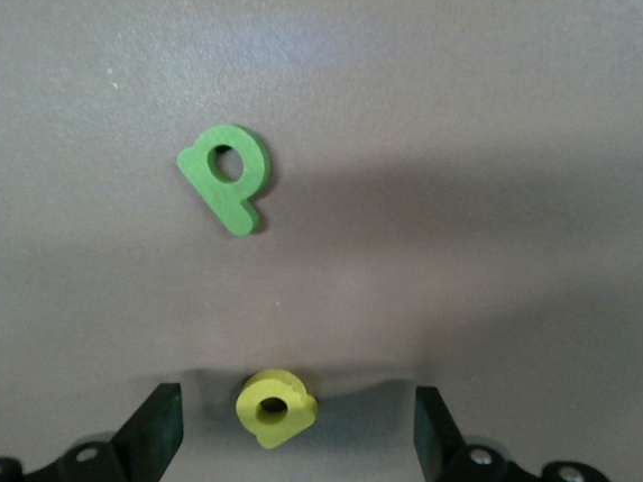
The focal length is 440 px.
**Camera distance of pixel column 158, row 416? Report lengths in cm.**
About 13.3cm.

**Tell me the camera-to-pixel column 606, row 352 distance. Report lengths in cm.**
14.7cm, roughly.

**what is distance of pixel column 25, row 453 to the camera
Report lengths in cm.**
It's roughly 17.2cm from the lens.

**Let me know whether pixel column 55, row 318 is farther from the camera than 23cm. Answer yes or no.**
No.

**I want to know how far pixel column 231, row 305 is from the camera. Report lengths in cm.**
Depth: 15.2cm.

